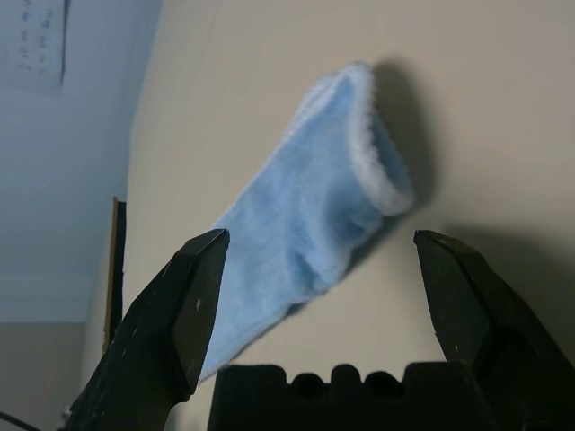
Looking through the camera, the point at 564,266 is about 98 millimeters away.
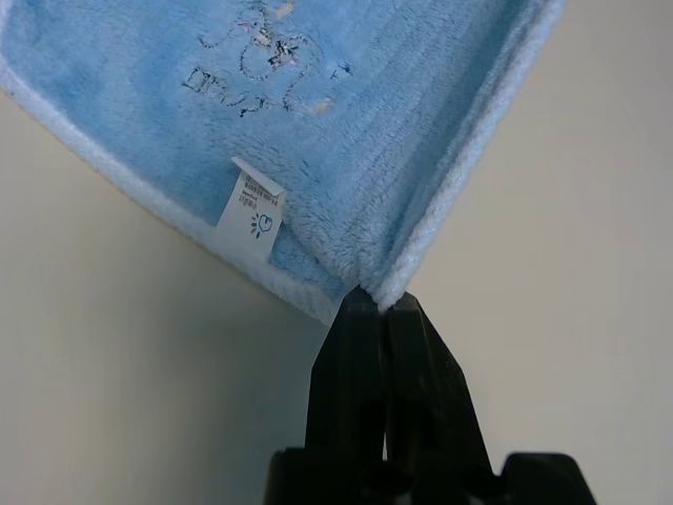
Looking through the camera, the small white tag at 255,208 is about 137 millimeters away.
